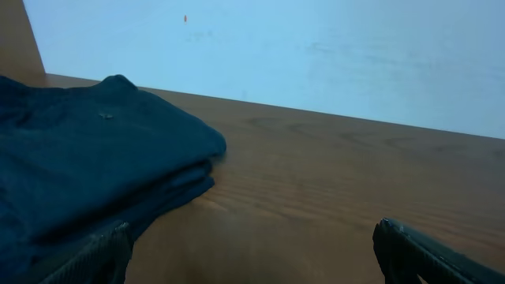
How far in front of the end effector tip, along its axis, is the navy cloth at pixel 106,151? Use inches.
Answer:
6.4
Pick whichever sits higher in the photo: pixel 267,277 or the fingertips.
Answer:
the fingertips
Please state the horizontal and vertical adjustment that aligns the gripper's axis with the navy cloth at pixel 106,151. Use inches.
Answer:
left by 6.0, then down by 2.1
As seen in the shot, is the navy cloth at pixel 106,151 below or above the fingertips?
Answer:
above
